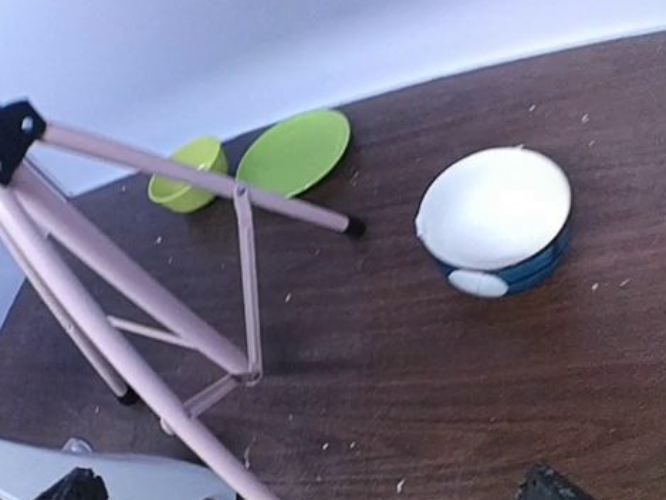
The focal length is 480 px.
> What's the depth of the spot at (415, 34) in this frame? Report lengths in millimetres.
543 mm.
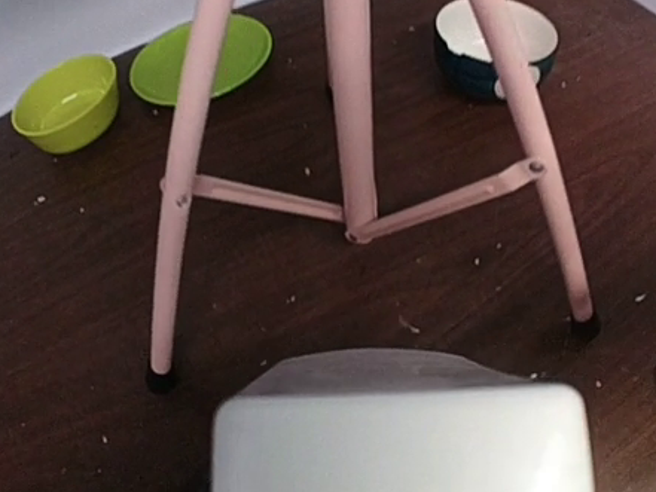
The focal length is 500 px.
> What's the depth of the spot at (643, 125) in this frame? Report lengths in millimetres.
399 mm.
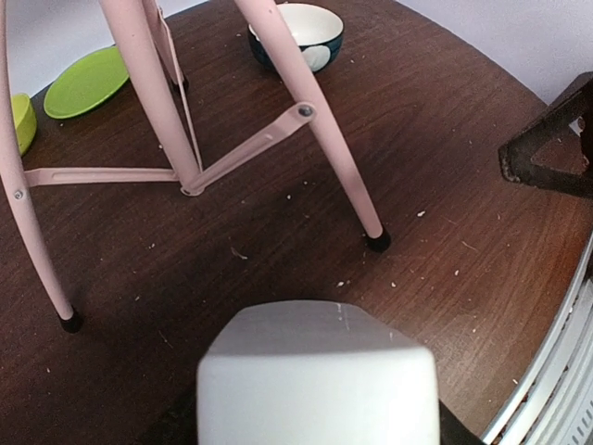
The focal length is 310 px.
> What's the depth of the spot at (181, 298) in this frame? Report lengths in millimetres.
238 mm.
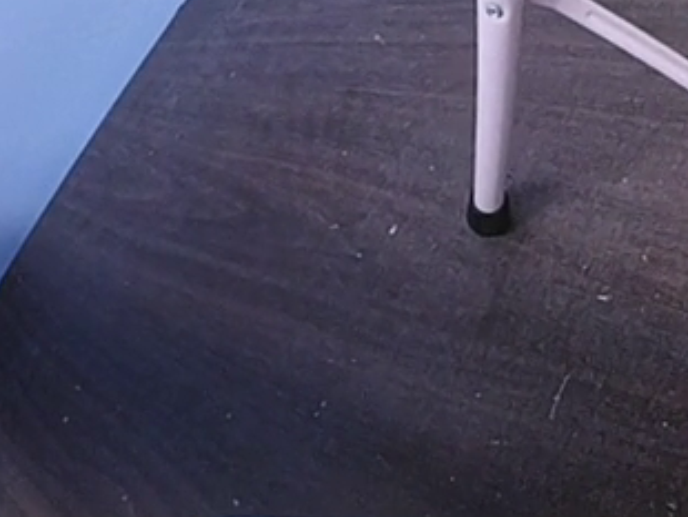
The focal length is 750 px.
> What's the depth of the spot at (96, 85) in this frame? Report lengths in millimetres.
679 mm.
